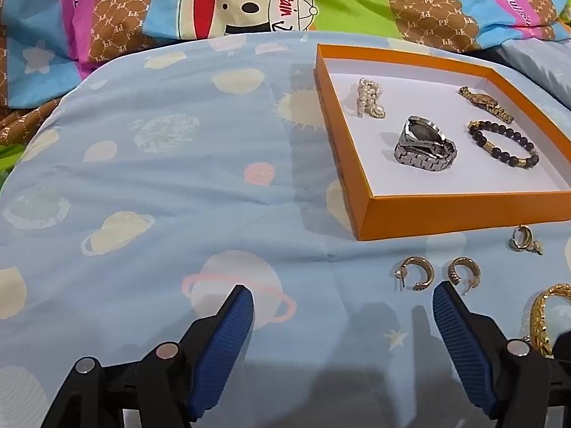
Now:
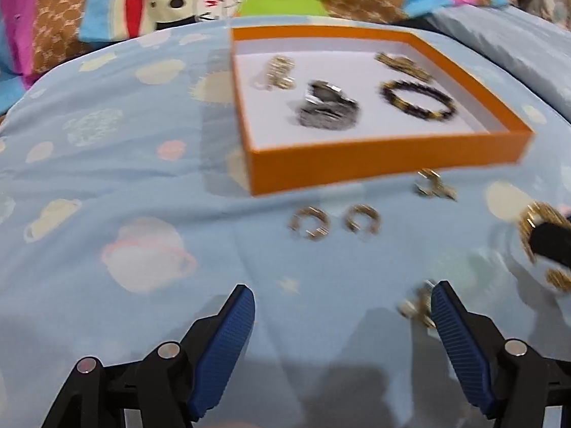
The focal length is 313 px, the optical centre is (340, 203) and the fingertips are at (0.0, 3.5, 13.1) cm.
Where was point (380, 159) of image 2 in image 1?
[480, 211]
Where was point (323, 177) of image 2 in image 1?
[429, 225]
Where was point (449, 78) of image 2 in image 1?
[529, 121]
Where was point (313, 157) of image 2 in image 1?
[422, 204]
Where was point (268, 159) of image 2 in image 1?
[381, 203]
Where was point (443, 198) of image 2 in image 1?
[532, 253]
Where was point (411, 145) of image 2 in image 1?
[510, 199]
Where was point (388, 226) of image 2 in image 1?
[484, 279]
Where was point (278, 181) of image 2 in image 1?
[385, 226]
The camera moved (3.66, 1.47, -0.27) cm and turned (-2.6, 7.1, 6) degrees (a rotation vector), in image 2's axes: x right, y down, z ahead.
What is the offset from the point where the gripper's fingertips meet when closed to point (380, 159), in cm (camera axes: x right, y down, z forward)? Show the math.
In image 1: (480, 211)
Lens distortion: too large to triangulate
Depth ≈ 17.1 cm
Right of the camera = (x - centre x) * depth / focal length = (380 - 340) * 17.1 / 313 = 2.2 cm
Down from the camera = (y - centre y) * depth / focal length = (159 - 203) * 17.1 / 313 = -2.4 cm
From the fingertips = (right, down, depth) - fingertips = (2.2, -2.4, 17.1) - (0.0, 3.5, 13.1) = (2.2, -5.9, 4.0) cm
If I closed now, would that point be between the fingertips? no
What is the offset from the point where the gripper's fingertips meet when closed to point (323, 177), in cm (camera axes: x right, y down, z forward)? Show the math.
In image 1: (429, 225)
Lens distortion: small
Without the rotation = (429, 225) rotated by (2.6, -7.1, -6) degrees = (389, 203)
Parallax in x = 389 - 323 = 66 px
Pixels from centre = 389 - 340 = 49 px
Depth = (focal length * move right - pixels from centre * move ahead) / parallax = (313 * 3.66 - 49 * (-0.27)) / 66 = (1145.58 - (-13.23)) / 66 = 1158.81 / 66 = 17.6 cm
Right of the camera = (x - centre x) * depth / focal length = (323 - 340) * 17.6 / 313 = -1.0 cm
Down from the camera = (y - centre y) * depth / focal length = (177 - 203) * 17.6 / 313 = -1.5 cm
From the fingertips = (right, down, depth) - fingertips = (-1.0, -1.5, 17.6) - (0.0, 3.5, 13.1) = (-1.0, -5.0, 4.5) cm
If I closed now, would that point be between the fingertips? no
